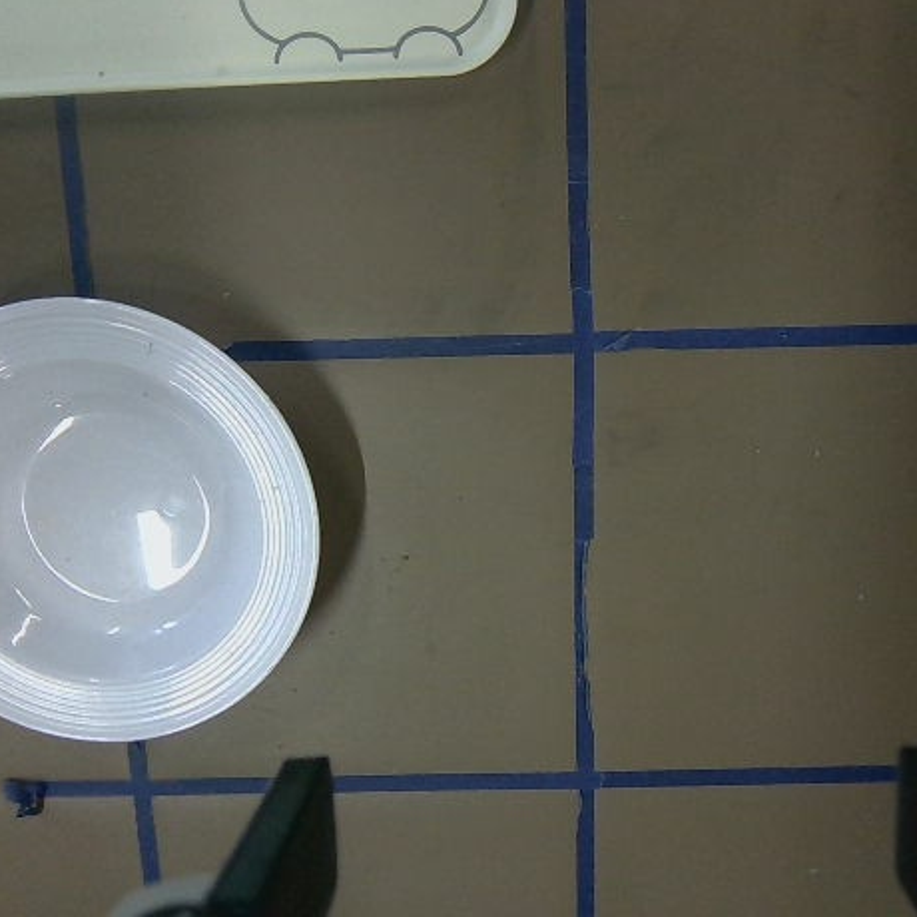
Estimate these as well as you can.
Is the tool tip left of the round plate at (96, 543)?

no

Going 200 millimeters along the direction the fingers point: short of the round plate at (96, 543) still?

yes

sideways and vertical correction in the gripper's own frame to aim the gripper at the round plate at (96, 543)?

left 242 millimeters, then down 32 millimeters

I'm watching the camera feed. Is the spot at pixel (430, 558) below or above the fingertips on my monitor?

above

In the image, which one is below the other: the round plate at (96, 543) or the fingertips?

the fingertips

